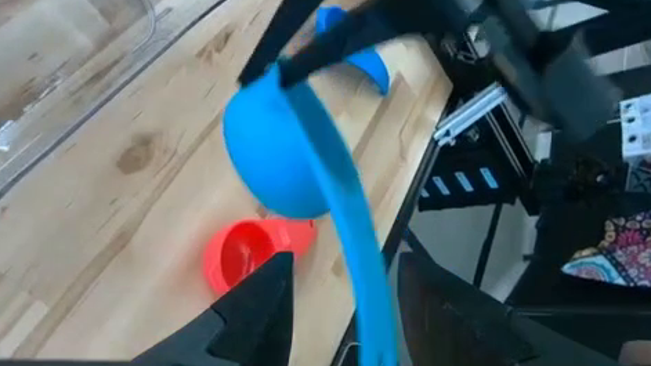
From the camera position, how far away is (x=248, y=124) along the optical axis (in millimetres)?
160

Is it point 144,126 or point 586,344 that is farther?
point 586,344

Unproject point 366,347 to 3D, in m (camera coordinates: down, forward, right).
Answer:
(0.051, 0.137, 0.013)

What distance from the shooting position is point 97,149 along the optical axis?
0.956 feet

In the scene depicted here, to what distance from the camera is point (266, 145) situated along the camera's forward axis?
0.159 meters

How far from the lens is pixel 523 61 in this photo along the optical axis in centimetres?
16.0

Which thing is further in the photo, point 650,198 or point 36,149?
point 650,198

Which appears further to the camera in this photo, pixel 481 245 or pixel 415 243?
pixel 481 245

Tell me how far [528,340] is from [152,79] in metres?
0.320

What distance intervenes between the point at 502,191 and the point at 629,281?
173.3cm

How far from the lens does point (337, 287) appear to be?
428 mm

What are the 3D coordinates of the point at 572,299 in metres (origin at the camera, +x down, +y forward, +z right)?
(0.560, 2.164, 1.191)

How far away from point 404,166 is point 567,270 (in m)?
2.128

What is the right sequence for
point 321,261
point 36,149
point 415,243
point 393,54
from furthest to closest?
1. point 415,243
2. point 393,54
3. point 321,261
4. point 36,149

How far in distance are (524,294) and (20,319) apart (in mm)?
2499

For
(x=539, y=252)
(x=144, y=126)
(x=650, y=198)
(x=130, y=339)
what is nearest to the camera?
(x=130, y=339)

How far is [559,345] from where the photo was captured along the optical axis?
0.208 ft

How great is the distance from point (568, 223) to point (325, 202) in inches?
109.11

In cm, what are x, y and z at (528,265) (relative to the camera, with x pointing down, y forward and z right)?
(47.0, 254.3, 114.7)

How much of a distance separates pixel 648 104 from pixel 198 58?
348.3 centimetres

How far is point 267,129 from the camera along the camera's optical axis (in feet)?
0.516

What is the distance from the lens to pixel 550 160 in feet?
2.482

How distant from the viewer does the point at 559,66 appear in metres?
0.148
